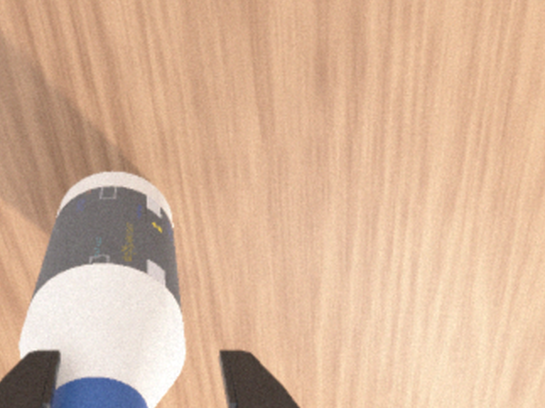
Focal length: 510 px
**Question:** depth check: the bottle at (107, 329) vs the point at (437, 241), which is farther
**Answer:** The point at (437, 241), I'd say.

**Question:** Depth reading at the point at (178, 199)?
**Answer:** That's 23.4 cm.

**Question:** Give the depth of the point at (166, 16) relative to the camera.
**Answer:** 19.6 cm.

